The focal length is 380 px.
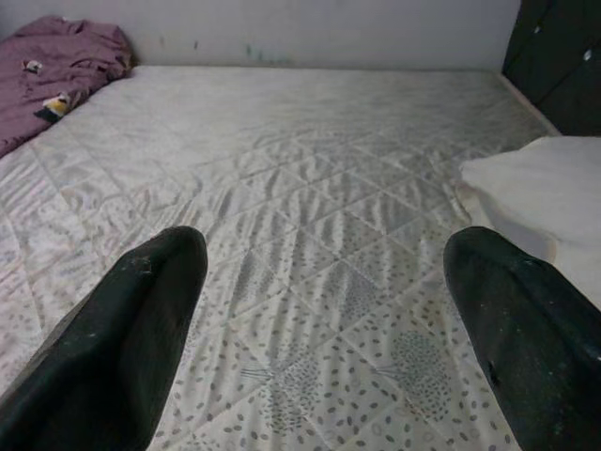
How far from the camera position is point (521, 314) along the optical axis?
69mm

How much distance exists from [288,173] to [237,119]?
296 millimetres

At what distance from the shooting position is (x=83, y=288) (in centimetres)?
53.2

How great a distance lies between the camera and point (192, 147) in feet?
2.800

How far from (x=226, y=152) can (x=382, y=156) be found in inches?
13.21

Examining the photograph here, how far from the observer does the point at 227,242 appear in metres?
0.601

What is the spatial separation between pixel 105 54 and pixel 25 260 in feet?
2.902

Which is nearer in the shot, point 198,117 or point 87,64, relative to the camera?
point 198,117

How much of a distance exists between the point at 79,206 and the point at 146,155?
195 millimetres

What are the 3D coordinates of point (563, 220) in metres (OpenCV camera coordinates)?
(0.290, -0.004, 0.419)

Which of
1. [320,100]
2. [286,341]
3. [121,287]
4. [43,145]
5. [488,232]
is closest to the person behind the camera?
[121,287]

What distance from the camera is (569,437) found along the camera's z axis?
0.060m

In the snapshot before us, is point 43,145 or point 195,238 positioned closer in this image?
point 195,238

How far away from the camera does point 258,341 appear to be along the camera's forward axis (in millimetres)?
462

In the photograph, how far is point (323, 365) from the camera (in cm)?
43.7

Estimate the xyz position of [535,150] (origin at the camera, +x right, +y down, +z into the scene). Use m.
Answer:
(0.344, -0.108, 0.559)

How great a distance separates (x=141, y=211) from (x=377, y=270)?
41.8 cm

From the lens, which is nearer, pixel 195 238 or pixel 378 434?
pixel 195 238

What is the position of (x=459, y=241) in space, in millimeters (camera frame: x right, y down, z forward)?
(40, 4, 97)

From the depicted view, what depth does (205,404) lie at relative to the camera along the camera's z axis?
402mm

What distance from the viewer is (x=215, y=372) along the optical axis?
0.430 m

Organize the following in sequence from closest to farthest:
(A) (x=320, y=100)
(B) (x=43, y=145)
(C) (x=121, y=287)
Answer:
(C) (x=121, y=287)
(B) (x=43, y=145)
(A) (x=320, y=100)

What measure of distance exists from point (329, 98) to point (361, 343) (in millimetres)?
785
